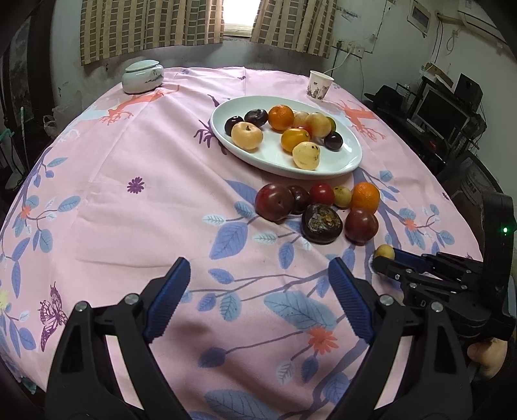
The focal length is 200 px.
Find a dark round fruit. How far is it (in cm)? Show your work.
Position in the image: (273, 200)
Opposite edges: (255, 202), (294, 202)
Apparent size = 294 − 255 = 39 px
Actual size ≈ 4.0 cm
Distance from the camera = focal length × actual size ÷ apparent size = 200 × 4.0 ÷ 39 = 20.5 cm
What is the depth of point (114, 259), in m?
0.15
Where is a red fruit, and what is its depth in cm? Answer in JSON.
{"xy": [322, 193], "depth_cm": 22.5}
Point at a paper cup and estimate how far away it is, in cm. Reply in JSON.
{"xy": [320, 82], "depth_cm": 45.5}
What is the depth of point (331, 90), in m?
0.60
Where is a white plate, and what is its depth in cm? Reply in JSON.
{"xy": [331, 165], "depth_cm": 29.1}
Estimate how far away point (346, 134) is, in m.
0.34
